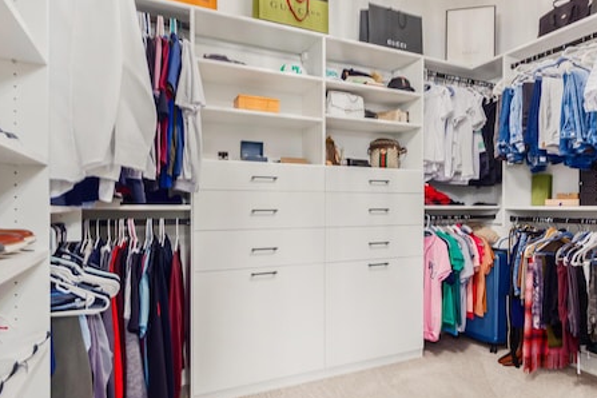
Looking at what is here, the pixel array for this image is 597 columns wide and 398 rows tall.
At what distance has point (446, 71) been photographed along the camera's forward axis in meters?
3.21

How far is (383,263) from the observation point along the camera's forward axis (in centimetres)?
268

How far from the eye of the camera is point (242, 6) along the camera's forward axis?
2839mm

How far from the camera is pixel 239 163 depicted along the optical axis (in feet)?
7.62

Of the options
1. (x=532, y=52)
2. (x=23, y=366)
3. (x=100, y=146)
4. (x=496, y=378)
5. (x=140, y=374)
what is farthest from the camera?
(x=532, y=52)

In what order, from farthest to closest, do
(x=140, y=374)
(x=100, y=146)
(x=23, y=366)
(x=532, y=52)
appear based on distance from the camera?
1. (x=532, y=52)
2. (x=140, y=374)
3. (x=100, y=146)
4. (x=23, y=366)

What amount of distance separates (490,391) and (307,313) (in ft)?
3.78

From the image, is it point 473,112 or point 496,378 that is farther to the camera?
point 473,112

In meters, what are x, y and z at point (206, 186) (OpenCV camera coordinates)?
(-0.48, -0.06, 2.24)

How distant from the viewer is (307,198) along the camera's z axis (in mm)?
2477

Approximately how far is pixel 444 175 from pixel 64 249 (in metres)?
2.39

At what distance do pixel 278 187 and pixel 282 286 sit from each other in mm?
581

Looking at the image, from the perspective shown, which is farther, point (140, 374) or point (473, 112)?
point (473, 112)

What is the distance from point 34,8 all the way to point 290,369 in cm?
205

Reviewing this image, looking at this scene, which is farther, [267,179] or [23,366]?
[267,179]

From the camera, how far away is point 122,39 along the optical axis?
1.47m

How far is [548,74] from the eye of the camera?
250 centimetres

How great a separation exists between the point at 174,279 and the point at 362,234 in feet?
3.82

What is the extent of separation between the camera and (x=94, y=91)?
1.42 metres

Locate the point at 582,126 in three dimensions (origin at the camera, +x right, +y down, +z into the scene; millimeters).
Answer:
(1682, -431, 2233)

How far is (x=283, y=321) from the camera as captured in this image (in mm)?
2398

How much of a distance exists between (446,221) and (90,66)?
2.68 meters

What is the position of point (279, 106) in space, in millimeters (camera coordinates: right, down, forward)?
(-112, -614, 2750)
